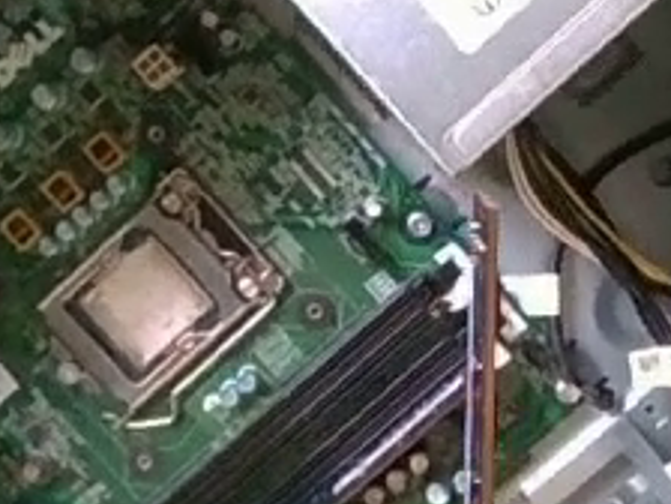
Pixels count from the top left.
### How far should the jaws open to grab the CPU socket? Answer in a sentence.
I'd say 6.7 cm.

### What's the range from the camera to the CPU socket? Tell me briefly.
Maybe 37.6 cm.

